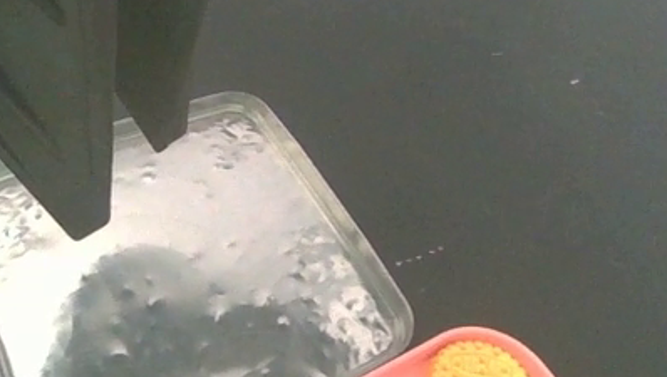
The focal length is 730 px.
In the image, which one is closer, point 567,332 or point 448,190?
point 567,332

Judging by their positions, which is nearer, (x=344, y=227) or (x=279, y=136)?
(x=344, y=227)

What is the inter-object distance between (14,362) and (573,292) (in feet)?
0.916

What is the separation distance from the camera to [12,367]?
0.312 meters

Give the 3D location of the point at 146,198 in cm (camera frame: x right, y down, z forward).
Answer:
(-9.9, 0.5, 37.9)

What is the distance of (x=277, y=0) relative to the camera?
51.0 cm

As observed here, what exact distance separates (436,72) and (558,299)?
0.568 ft

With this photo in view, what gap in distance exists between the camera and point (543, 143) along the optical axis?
0.464 metres

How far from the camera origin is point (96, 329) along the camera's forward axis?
33.0cm

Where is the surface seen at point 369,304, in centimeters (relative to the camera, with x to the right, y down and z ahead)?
(1.7, 5.6, 36.4)

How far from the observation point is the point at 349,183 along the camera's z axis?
1.364 ft

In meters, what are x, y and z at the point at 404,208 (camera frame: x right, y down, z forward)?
(0.039, 0.011, 0.411)

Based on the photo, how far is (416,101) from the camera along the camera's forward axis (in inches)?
18.47

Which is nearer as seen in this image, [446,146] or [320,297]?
[320,297]

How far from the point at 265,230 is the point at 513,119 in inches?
7.43

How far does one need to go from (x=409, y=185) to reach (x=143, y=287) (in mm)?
162

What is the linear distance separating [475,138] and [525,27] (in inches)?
5.19

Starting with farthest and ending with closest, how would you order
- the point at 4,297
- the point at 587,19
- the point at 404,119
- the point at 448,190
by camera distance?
the point at 587,19
the point at 404,119
the point at 448,190
the point at 4,297

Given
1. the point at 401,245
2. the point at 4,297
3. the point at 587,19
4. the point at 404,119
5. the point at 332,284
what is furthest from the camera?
the point at 587,19

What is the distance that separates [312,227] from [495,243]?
0.332ft

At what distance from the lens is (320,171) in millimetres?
417

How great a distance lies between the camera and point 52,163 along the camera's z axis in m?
0.172

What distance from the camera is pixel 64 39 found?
158mm
